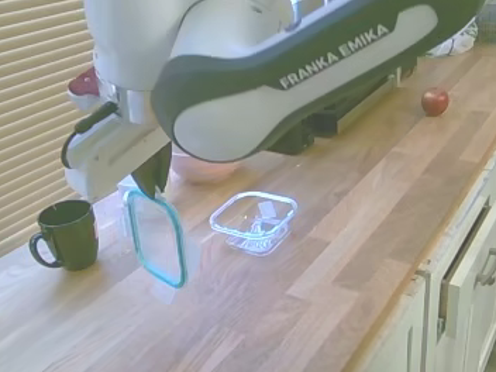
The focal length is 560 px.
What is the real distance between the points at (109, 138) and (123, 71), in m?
0.072
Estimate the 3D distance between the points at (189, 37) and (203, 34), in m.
0.012
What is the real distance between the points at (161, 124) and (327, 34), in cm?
14.7
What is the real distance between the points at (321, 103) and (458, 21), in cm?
10.7
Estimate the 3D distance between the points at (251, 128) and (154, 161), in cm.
26.3
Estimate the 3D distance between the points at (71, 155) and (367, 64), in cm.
29.7
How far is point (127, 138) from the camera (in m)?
0.554
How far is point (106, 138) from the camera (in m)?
0.522
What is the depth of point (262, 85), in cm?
38.5
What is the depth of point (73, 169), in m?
0.533
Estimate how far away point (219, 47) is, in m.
0.405
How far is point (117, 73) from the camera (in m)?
0.493
